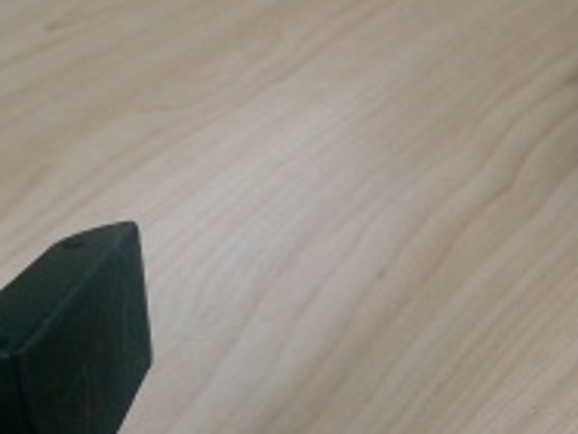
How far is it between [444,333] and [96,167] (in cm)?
15.1

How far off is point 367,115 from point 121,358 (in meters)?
0.217

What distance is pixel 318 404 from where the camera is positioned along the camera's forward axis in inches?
8.90

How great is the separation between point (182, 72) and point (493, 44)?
148mm

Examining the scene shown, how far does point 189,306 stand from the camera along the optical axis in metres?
0.244

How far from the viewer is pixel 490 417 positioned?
226 mm

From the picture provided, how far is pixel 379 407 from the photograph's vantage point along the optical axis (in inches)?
8.90

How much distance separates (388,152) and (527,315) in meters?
0.089

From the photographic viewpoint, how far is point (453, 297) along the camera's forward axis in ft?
0.820

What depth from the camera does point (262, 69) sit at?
0.307 meters

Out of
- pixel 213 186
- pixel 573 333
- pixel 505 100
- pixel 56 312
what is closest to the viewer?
pixel 56 312

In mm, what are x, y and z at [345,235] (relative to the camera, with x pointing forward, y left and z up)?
(262, -23, -8)

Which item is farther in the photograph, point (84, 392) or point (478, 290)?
point (478, 290)

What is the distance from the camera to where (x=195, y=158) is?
0.915 feet

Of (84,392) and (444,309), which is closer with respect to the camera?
(84,392)

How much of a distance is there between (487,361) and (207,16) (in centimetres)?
20.1

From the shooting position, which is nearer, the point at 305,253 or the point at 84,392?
the point at 84,392

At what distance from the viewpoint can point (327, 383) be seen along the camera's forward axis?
0.230m

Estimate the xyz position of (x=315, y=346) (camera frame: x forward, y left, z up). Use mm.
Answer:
(237, -10, -47)

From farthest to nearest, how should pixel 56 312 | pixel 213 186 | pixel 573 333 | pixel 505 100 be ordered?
pixel 505 100 → pixel 213 186 → pixel 573 333 → pixel 56 312

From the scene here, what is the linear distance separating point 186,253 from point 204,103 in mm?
74

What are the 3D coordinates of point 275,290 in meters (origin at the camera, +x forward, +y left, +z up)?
(0.249, 0.005, -0.028)

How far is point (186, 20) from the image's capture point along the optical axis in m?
0.321
